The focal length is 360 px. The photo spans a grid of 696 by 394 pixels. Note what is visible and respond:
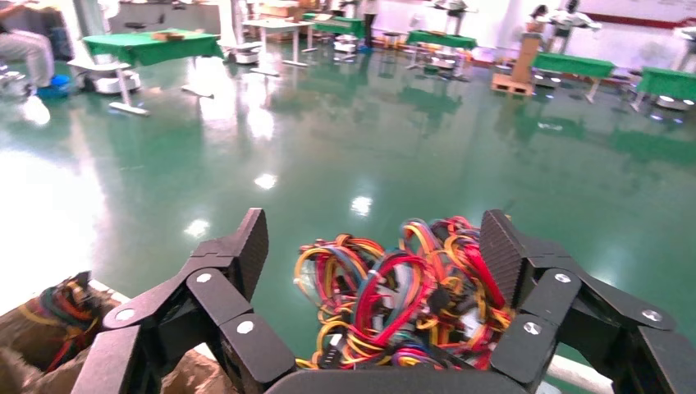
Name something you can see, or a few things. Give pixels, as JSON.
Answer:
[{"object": "wires", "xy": [394, 300]}]

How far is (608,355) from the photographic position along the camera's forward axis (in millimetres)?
95

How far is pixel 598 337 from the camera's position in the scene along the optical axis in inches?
3.72

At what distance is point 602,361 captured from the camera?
97 mm

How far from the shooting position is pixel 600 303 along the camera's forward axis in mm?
96

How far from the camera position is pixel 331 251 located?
341 millimetres

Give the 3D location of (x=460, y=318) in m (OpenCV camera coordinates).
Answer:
(0.090, 0.097, 0.293)

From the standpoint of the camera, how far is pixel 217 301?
0.091m

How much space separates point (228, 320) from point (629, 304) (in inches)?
4.03

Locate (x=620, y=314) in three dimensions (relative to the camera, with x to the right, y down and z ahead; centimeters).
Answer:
(6.8, 2.9, 9.0)

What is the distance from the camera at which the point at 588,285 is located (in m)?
0.099

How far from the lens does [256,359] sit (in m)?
0.074
